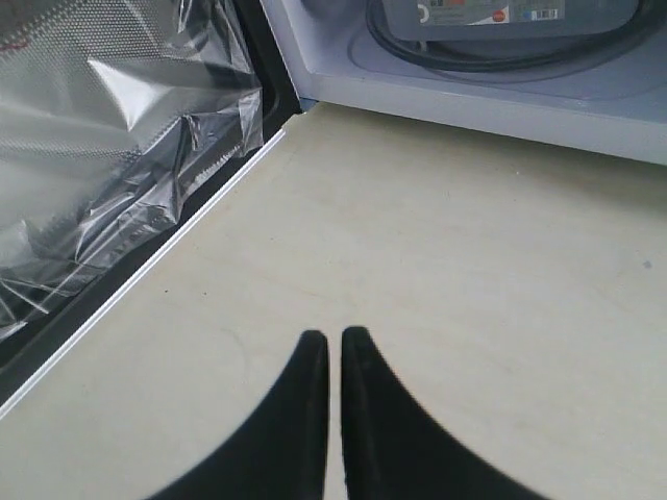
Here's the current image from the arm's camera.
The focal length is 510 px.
- Distance from camera: which is greater, the point at 660,290 or the door at 116,157? Reply in plain English.
- Comparing the point at 660,290 with the door at 116,157, the object at greater depth is the door at 116,157.
- How much distance separates the camera from the point at 55,168? Reply in plain English.
- From the viewpoint of this photo, the point at 55,168 is 13.3 inches away.
- For this image, determine the depth of the point at 497,346. Reply in plain English.
- From where the picture was taken, the point at 497,346 is about 11.7 inches away.
- closer to camera: the point at 630,329 or the point at 614,475? Reply in plain English.
- In the depth comparison of the point at 630,329 and the point at 614,475, the closer one is the point at 614,475.
- Do you think the point at 41,239 or the point at 397,73 is closer to the camera? Reply in plain English.
- Of the point at 41,239 and the point at 397,73, the camera is closer to the point at 41,239.
